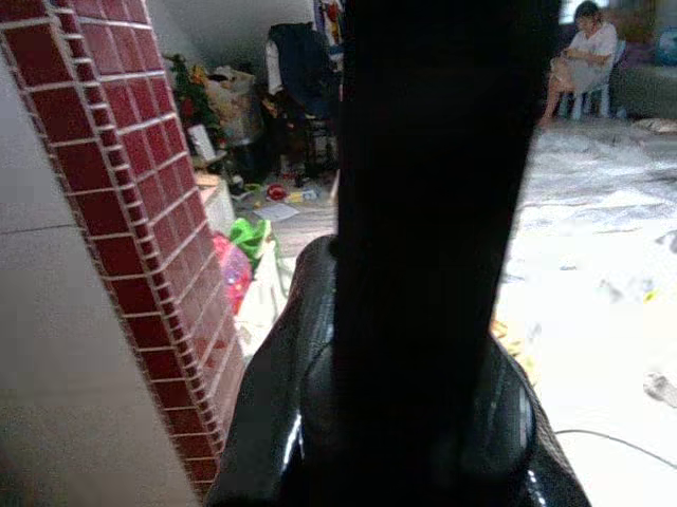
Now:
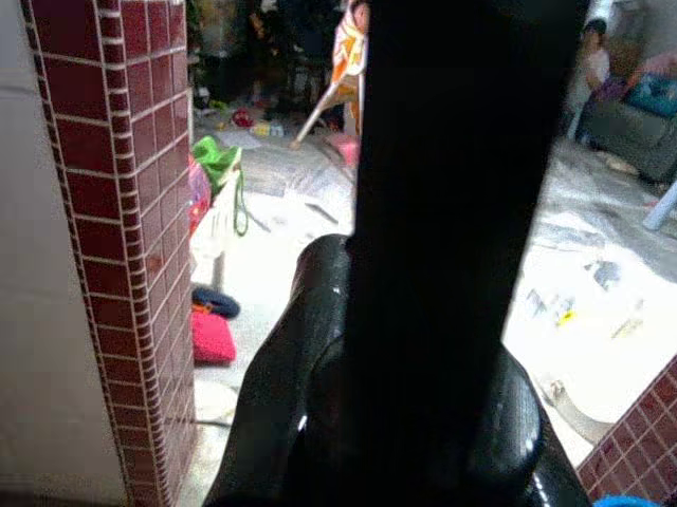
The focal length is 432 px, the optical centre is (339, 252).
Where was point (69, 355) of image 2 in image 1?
[149, 443]
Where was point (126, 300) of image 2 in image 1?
[181, 380]
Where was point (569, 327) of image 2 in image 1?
[654, 308]
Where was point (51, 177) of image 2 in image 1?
[98, 289]
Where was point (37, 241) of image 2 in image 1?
[100, 345]
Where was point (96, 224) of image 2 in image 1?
[142, 319]
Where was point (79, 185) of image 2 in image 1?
[120, 289]
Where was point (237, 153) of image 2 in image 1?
[266, 225]
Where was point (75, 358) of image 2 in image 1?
[155, 445]
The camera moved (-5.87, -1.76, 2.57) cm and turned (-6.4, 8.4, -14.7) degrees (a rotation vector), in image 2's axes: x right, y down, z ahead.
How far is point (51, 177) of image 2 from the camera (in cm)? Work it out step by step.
Same point in image 1: (98, 289)
Lens distortion: small
Without the rotation = (98, 289) rotated by (6.4, -8.4, 14.7) degrees = (11, 165)
Shift in x = 11 - 51 = -40 px
Pixels from centre = 11 - 339 = -328 px
Depth = (focal length * move right - pixels from centre * move ahead) / shift = (432 * (-5.87) - (-328) * 2.57) / (-40) = (-2535.84 - (-842.96)) / (-40) = -1692.88 / (-40) = 42.3 cm
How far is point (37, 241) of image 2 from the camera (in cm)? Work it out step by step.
Same point in image 1: (100, 345)
Lens distortion: small
Without the rotation = (100, 345) rotated by (6.4, -8.4, 14.7) degrees = (1, 225)
Shift in x = 1 - 37 = -36 px
Pixels from centre = 1 - 339 = -338 px
Depth = (focal length * move right - pixels from centre * move ahead) / shift = (432 * (-5.87) - (-338) * 2.57) / (-36) = (-2535.84 - (-868.66)) / (-36) = -1667.18 / (-36) = 46.3 cm
